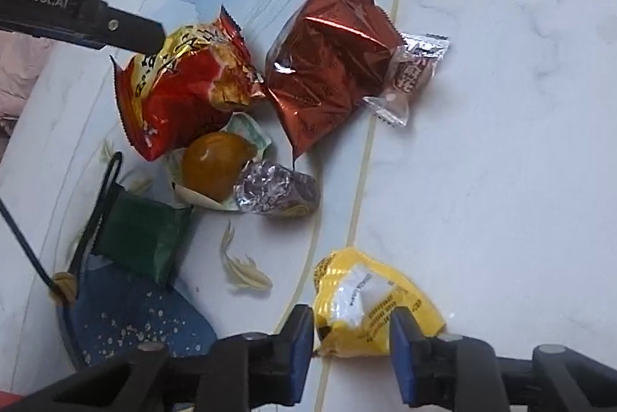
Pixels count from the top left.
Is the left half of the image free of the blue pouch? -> No.
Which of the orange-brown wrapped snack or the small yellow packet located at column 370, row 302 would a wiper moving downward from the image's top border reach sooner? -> The orange-brown wrapped snack.
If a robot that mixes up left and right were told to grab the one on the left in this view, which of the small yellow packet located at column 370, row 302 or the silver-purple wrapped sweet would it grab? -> The small yellow packet.
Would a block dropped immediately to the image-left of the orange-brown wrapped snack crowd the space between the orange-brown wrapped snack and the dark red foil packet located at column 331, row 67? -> No.
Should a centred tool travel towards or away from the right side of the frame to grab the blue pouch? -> Away from.
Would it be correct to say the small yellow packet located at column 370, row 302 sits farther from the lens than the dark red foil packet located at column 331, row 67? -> No.
